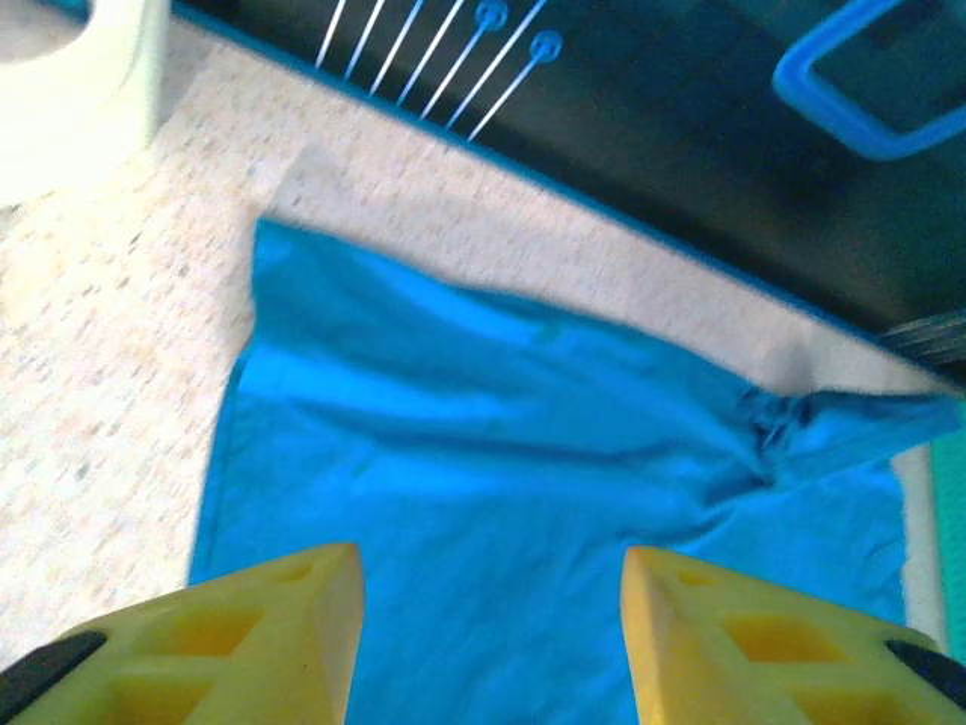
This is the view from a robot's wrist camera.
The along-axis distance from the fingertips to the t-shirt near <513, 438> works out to 24 cm.
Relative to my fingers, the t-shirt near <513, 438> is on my right.
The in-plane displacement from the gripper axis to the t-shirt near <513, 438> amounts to 1 cm to the right and 14 cm down.
